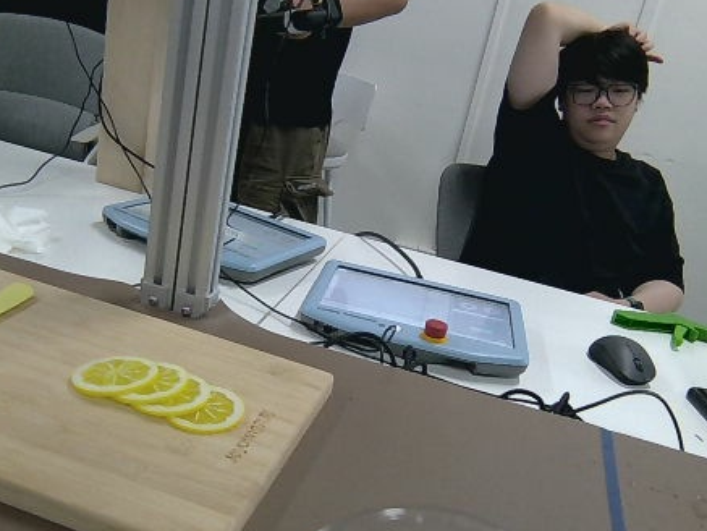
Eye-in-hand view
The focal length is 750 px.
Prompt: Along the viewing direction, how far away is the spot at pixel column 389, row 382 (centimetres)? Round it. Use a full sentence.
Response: The spot at pixel column 389, row 382 appears at a camera distance of 65 centimetres.

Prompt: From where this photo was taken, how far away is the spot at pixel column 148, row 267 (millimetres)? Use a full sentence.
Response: Along the camera's viewing axis, the spot at pixel column 148, row 267 is 678 millimetres out.

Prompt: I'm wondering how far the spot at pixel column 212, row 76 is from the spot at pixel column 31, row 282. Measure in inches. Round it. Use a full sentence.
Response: Measured point to point, the spot at pixel column 31, row 282 and the spot at pixel column 212, row 76 are 9 inches apart.

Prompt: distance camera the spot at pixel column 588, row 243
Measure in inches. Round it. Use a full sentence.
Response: In camera coordinates, the spot at pixel column 588, row 243 has a depth of 63 inches.

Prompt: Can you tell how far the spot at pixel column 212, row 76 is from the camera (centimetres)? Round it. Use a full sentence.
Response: The spot at pixel column 212, row 76 sits 61 centimetres from the camera.

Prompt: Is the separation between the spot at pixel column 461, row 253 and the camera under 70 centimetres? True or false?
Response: False.

